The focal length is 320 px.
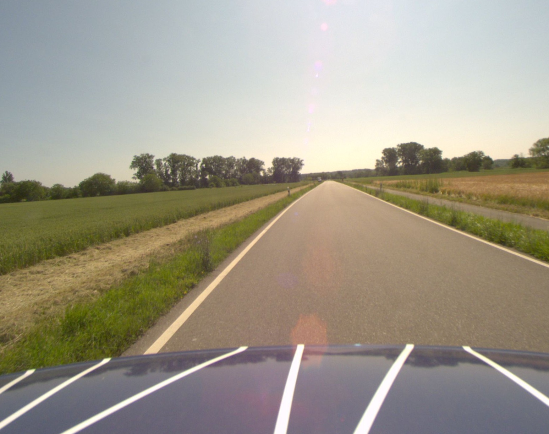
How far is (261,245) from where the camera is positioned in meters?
8.43

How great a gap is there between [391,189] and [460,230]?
29.1 m

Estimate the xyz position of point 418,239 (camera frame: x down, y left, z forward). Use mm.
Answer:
(583, -3809, 8253)

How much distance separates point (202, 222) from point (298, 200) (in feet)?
24.2

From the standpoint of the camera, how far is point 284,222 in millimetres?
12439

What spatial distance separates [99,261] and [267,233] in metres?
5.51

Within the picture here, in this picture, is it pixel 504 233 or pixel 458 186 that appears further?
pixel 458 186

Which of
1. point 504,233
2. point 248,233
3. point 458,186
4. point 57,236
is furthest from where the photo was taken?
point 458,186

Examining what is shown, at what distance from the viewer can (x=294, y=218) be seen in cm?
1366

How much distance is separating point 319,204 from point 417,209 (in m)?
6.79

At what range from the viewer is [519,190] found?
17.8 meters

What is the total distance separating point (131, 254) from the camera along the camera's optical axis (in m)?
11.4

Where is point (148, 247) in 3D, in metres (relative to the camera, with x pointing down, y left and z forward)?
(1.06, 4.56, 12.55)

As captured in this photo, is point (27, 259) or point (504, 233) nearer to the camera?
point (504, 233)

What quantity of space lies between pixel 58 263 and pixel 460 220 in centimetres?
1325

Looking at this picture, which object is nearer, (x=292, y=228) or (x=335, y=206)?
(x=292, y=228)

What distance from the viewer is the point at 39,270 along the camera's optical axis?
423 inches

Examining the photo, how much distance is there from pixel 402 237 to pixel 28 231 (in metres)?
19.0

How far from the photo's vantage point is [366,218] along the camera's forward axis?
41.3 feet

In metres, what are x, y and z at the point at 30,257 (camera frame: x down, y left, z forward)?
(1.22, 7.73, 11.27)

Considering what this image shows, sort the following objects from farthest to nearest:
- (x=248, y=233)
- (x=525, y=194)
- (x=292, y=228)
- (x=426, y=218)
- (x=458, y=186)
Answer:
(x=458, y=186)
(x=525, y=194)
(x=426, y=218)
(x=292, y=228)
(x=248, y=233)

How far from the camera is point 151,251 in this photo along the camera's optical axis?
11476mm

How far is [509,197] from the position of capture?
14784mm
